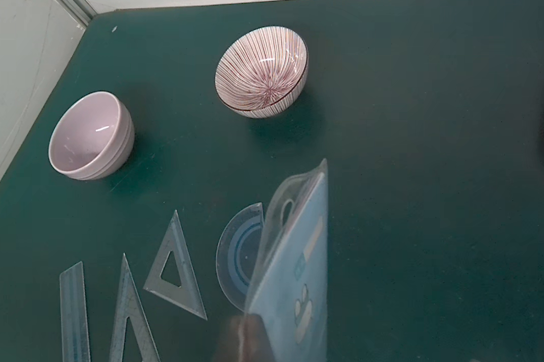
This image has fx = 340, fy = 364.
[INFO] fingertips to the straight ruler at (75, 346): 7 inches to the left / 11 inches down / 7 inches forward
